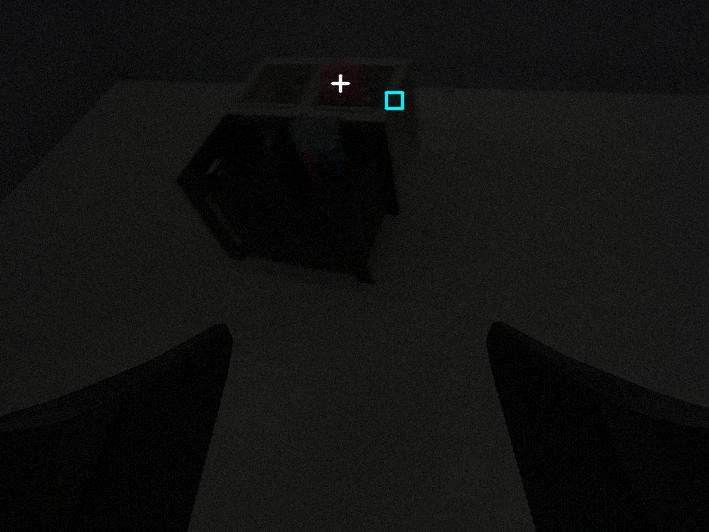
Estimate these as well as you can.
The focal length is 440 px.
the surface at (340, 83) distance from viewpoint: 438mm
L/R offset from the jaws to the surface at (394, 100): 32mm to the right
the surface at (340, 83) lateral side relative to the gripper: left
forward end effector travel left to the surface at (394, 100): 340mm
